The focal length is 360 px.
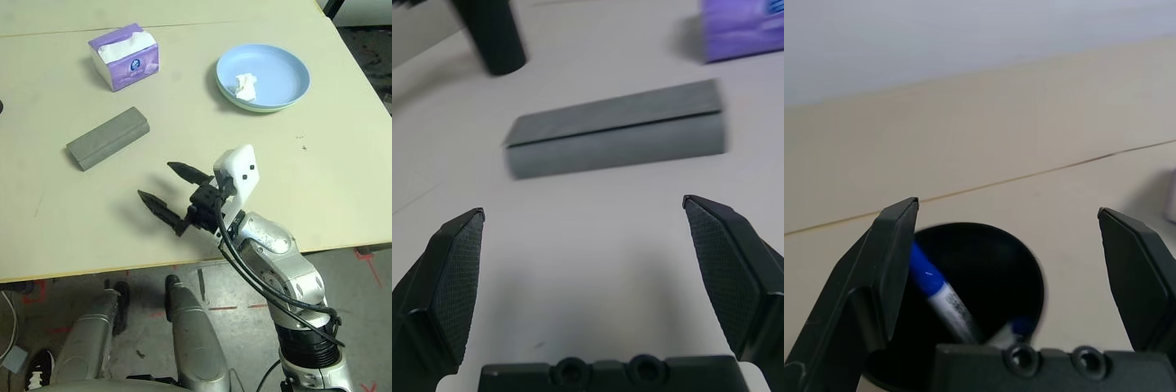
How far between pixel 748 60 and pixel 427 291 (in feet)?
1.086

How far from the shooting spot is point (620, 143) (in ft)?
0.790

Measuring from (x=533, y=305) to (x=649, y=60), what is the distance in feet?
0.970

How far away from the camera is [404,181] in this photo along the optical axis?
0.319m

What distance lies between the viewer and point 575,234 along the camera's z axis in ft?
0.726

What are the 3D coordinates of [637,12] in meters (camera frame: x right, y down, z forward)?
(0.068, -0.253, 0.493)

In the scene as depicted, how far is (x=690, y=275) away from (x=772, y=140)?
11.7 centimetres

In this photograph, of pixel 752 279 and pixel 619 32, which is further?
pixel 619 32

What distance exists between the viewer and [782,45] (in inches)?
12.03

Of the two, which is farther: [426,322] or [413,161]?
[413,161]

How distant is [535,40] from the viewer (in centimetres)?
52.7

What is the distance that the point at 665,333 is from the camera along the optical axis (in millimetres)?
163

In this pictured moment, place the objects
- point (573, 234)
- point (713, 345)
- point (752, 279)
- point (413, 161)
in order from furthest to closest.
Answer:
point (413, 161)
point (573, 234)
point (713, 345)
point (752, 279)

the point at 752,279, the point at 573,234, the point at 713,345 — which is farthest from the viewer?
the point at 573,234

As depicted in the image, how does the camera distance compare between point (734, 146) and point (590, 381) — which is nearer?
point (590, 381)

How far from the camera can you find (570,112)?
26.7 cm

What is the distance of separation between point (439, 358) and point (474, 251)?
0.036 metres

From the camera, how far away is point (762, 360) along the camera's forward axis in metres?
0.089

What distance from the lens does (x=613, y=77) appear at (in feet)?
1.216

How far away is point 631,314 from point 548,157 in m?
0.129

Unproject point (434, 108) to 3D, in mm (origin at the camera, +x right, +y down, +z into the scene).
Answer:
(-195, -111, 433)

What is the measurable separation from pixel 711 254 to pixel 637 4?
19.90 inches

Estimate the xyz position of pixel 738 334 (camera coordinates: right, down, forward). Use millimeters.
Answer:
(37, 35, 91)
